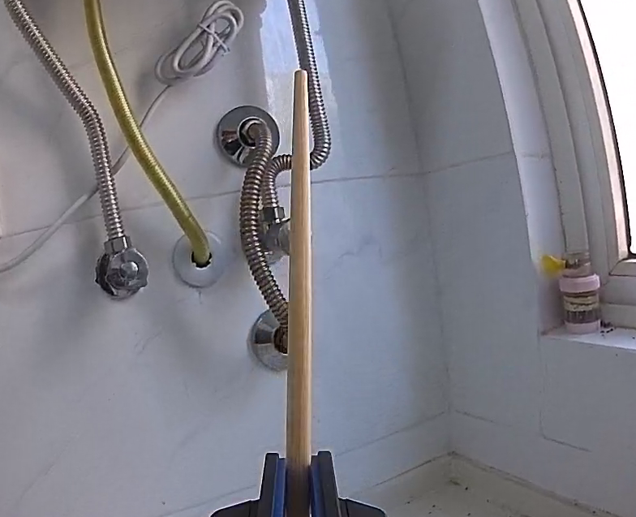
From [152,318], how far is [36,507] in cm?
22.1

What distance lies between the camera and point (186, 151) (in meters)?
0.464

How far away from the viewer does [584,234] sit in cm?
48.3

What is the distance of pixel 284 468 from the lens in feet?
0.364

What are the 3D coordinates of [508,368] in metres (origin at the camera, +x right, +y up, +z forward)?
(0.215, -0.117, 0.521)

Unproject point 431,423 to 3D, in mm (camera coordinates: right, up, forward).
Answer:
(147, -206, 599)

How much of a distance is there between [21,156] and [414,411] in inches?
20.44

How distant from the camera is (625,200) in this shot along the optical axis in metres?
0.460

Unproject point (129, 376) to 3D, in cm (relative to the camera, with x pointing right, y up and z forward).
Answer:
(-17.6, -10.6, 43.1)

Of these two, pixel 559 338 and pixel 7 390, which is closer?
pixel 7 390

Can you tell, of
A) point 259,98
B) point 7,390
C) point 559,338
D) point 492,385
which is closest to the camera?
point 7,390

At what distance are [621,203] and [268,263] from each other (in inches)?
14.68

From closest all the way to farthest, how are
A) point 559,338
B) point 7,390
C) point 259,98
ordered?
1. point 7,390
2. point 559,338
3. point 259,98

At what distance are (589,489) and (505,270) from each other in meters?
0.251

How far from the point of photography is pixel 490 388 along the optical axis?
54.9 cm

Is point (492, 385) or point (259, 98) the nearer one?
point (259, 98)

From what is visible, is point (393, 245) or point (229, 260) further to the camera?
point (393, 245)

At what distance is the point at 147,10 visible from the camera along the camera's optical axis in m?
0.445

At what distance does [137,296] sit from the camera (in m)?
0.438

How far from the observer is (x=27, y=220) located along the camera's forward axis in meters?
0.390

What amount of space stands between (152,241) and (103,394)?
0.149 meters

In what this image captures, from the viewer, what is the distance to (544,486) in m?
0.479

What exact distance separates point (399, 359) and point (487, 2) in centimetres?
42.6
